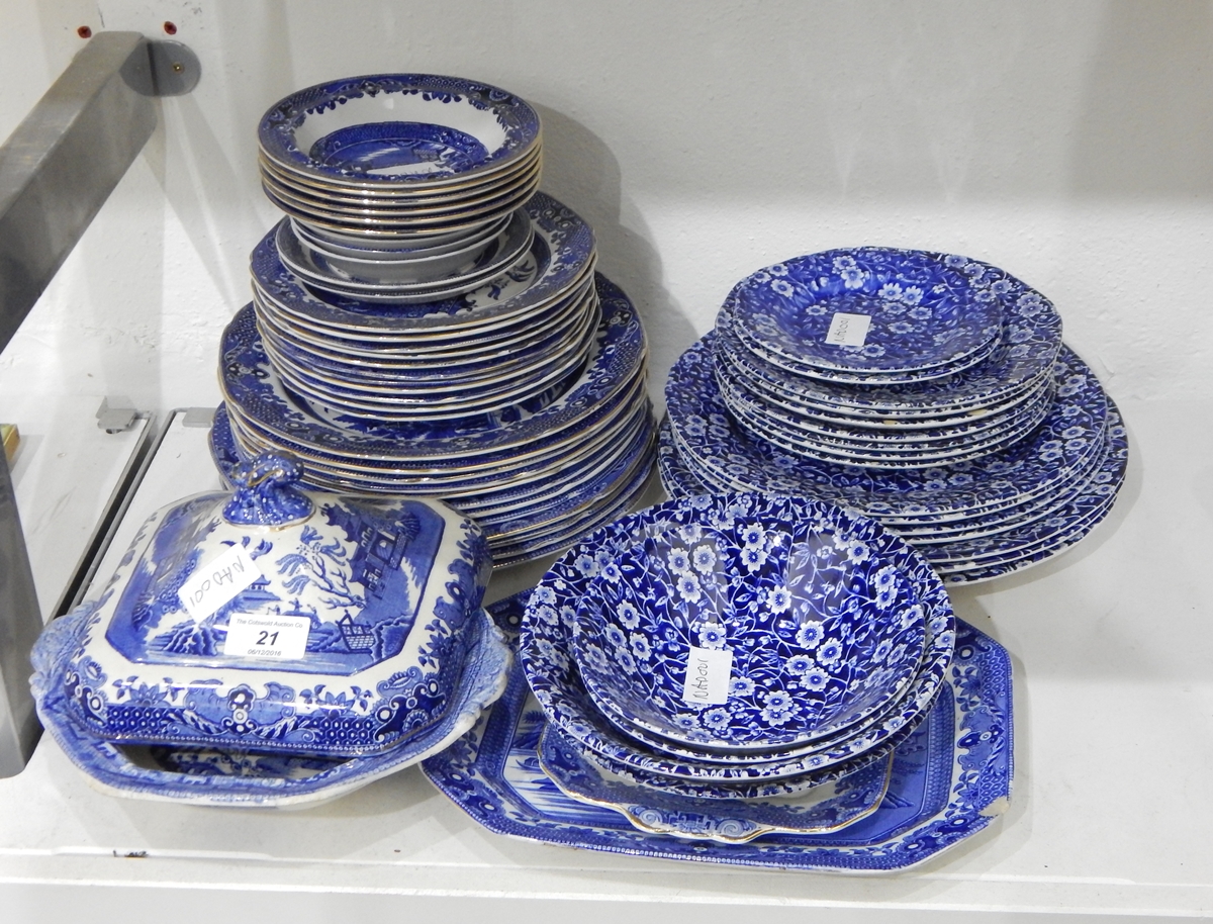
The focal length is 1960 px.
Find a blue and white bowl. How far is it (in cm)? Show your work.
Location: (279, 621)
Endpoints: (57, 661), (486, 581)
Apparent size = sqrt((486 - 57)^2 + (661 - 581)^2) = 436 px
Real size ≈ 23.8 cm
Depth = focal length * real size / apparent size = 1960 * 23.8 / 436 = 107.0 cm
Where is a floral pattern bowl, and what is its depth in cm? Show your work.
Location: (760, 626)
Endpoints: (574, 645), (923, 614)
Apparent size = sqrt((923 - 574)^2 + (645 - 614)^2) = 350 px
Real size ≈ 20.4 cm
Depth = focal length * real size / apparent size = 1960 * 20.4 / 350 = 114.2 cm
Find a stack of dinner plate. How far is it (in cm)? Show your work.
Location: (433, 315)
Endpoints: (295, 93), (571, 537)
Apparent size = sqrt((571 - 295)^2 + (537 - 93)^2) = 523 px
Real size ≈ 31.7 cm
Depth = focal length * real size / apparent size = 1960 * 31.7 / 523 = 118.8 cm
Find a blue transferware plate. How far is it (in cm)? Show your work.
Location: (868, 845)
Endpoints: (451, 797), (1009, 772)
Apparent size = sqrt((1009 - 451)^2 + (797 - 772)^2) = 559 px
Real size ≈ 30.9 cm
Depth = focal length * real size / apparent size = 1960 * 30.9 / 559 = 108.3 cm
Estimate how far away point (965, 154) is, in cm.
131.4
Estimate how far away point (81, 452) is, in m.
1.351
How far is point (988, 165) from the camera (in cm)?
131.9
